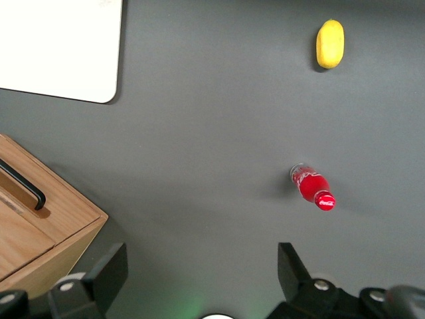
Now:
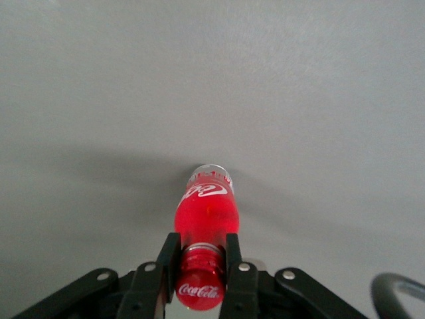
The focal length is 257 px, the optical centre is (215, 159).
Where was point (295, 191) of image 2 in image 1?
[352, 187]
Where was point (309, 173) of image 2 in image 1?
[361, 176]
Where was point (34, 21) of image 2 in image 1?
[207, 94]
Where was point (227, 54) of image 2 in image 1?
[311, 108]
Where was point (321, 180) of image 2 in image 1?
[368, 180]
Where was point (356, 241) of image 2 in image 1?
[393, 220]
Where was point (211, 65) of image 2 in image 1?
[302, 114]
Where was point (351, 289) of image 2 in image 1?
[392, 253]
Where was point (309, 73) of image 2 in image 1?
[360, 117]
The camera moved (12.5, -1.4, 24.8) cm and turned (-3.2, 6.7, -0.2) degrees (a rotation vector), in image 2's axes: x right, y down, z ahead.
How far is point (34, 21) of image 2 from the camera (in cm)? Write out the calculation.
Same point in image 1: (207, 94)
Lens distortion: small
Corrected for the turn = (207, 94) rotated by (3.2, -6.7, 0.2) degrees = (177, 78)
Disparity in x = 177 − 34 = 143 px
Pixels from centre = 177 − 215 = -38 px
Depth = (focal length × move right − pixels from centre × move ahead) ÷ disparity = (257 × 12.5 − (-38) × 24.8) ÷ 143 = (3212.5 − (-942.4)) ÷ 143 = 4154.9 ÷ 143 = 29.1 cm
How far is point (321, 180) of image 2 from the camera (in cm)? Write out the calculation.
Same point in image 1: (368, 180)
Lens distortion: small
Corrected for the turn = (368, 180) rotated by (3.2, -6.7, 0.2) degrees = (329, 165)
Disparity in y = 165 − 180 = -15 px
Pixels from centre = 165 − 159 = 6 px
Depth = (focal length × move down − pixels from centre × move ahead) ÷ disparity = (257 × (-1.4) − 6 × 24.8) ÷ (-15) = (-359.8 − 148.8) ÷ (-15) = -508.6 ÷ (-15) = 33.9 cm
